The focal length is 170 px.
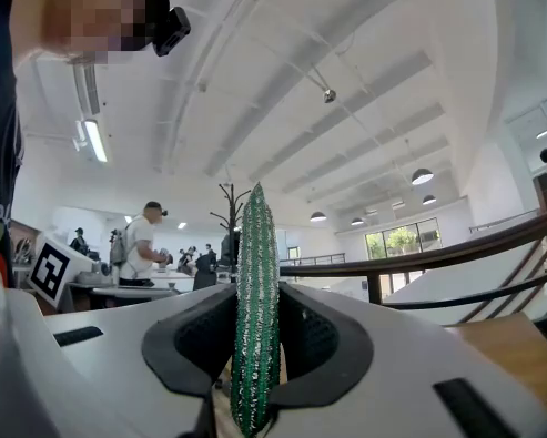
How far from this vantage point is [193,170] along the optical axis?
4.332m

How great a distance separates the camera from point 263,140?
3688mm

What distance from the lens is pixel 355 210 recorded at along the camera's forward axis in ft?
21.795

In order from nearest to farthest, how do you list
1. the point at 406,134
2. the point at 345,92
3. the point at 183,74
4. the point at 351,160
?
the point at 183,74, the point at 345,92, the point at 406,134, the point at 351,160

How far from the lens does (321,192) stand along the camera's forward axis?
6.172 metres

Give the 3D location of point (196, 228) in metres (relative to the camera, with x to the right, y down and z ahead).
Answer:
(-2.111, 0.305, 4.361)

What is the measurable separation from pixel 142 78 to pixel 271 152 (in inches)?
129.01

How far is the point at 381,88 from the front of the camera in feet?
7.723

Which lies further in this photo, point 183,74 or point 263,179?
point 263,179

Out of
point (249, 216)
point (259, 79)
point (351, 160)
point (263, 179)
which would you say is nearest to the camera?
point (249, 216)

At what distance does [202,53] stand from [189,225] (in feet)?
12.915

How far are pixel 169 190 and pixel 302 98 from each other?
3969 mm

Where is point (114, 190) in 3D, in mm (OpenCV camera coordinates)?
(-4033, -654, 3164)

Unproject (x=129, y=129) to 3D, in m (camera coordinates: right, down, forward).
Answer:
(-2.933, -1.797, 2.405)

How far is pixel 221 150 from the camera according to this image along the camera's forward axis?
149.57 inches

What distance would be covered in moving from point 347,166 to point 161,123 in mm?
5036

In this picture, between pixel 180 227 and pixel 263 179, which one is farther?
pixel 263 179

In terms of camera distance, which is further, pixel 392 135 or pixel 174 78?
pixel 392 135

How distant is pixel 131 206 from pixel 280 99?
4.271m

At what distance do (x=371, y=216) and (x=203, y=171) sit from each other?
6168 mm

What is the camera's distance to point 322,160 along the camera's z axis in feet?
15.367

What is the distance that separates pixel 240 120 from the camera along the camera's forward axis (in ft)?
9.959

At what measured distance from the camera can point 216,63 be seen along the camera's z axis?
166.2 centimetres
